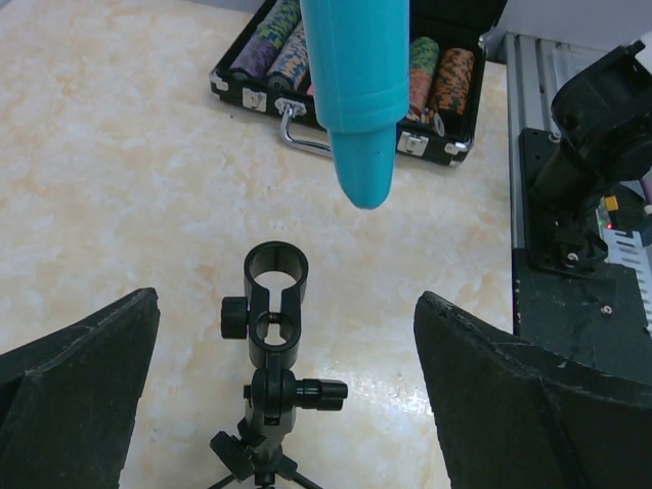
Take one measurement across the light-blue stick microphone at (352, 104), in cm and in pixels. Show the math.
Actual span ~ 3.0 cm
Edge pixels: (315, 104), (407, 104)
Span in the image = 407 - 315 = 92 px
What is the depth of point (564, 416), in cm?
6.8
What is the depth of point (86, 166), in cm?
46.5
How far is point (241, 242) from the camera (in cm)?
42.2
